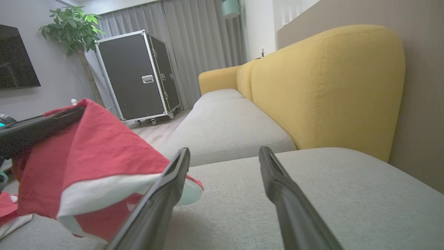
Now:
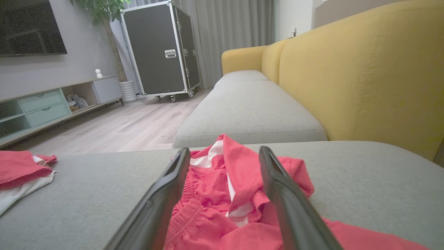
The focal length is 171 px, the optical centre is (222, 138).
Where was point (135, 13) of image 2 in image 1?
[109, 43]
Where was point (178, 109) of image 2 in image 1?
[159, 131]
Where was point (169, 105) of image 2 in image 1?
[149, 128]
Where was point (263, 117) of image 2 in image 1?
[236, 134]
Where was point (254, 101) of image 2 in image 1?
[229, 119]
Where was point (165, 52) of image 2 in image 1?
[143, 78]
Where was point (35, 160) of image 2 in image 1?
[13, 199]
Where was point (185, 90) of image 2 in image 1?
[165, 112]
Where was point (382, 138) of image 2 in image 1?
[341, 143]
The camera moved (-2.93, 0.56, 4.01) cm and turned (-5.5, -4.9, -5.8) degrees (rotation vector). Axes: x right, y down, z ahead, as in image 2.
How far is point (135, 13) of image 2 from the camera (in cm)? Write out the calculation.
In image 1: (109, 43)
Lens distortion: small
Without the rotation = (109, 43) rotated by (5.5, 4.9, 5.8) degrees = (134, 15)
Disparity in y = 15 - 13 = 2 px, too small to triangulate
Depth ≈ 214.9 cm
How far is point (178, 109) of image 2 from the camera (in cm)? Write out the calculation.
In image 1: (159, 131)
Lens distortion: small
Without the rotation = (159, 131) rotated by (5.5, 4.9, 5.8) degrees = (176, 109)
Disparity in x = 176 - 178 = -2 px, too small to triangulate
Depth ≈ 224.5 cm
